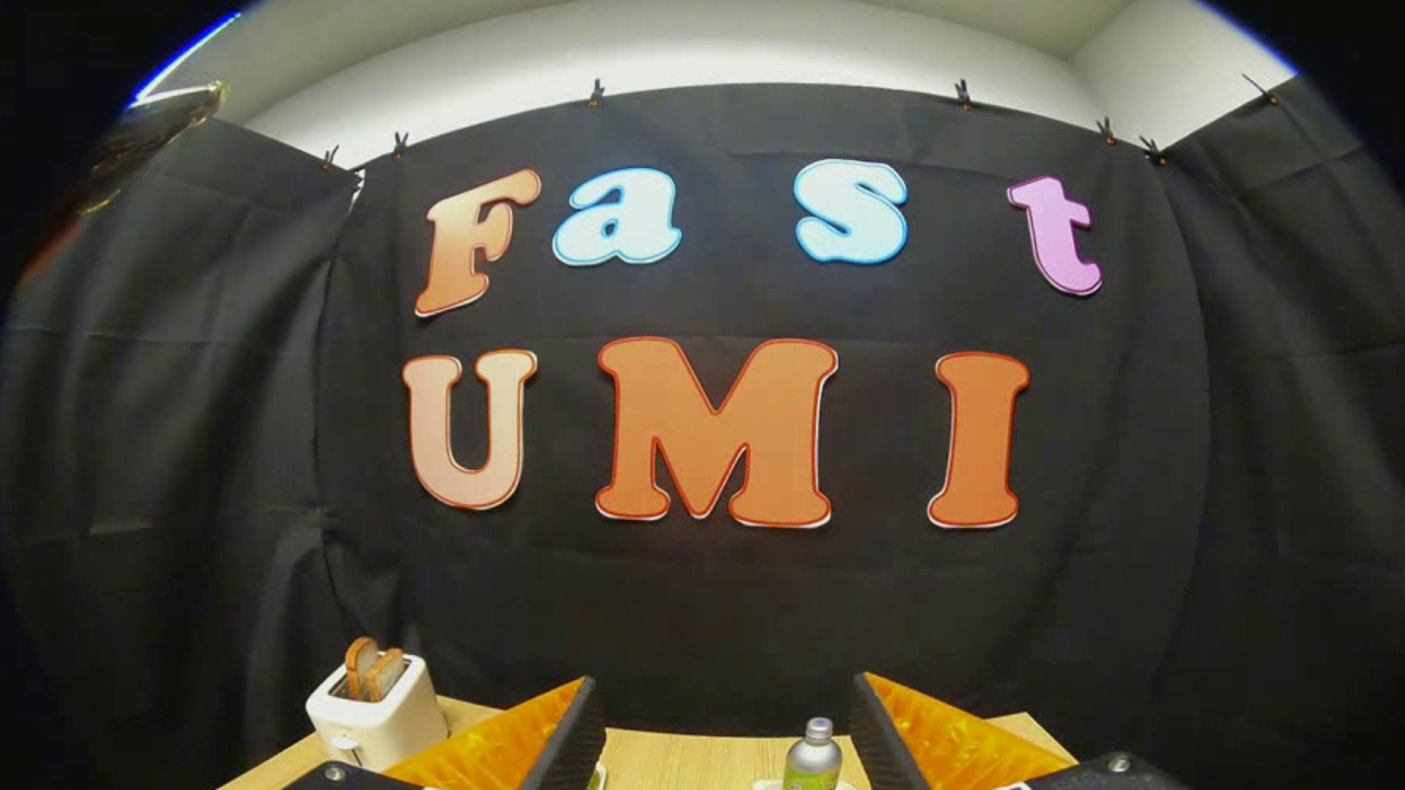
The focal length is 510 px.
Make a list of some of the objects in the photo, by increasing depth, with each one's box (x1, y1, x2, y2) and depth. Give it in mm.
- pink letter: [1006, 176, 1102, 297]; 689 mm
- blue letter: [794, 159, 907, 265]; 726 mm
- orange letter: [928, 352, 1030, 529]; 729 mm
- blue letter: [553, 168, 681, 265]; 757 mm
- orange letter: [597, 338, 838, 528]; 757 mm
- orange letter: [414, 168, 542, 317]; 786 mm
- orange letter: [403, 350, 537, 510]; 809 mm

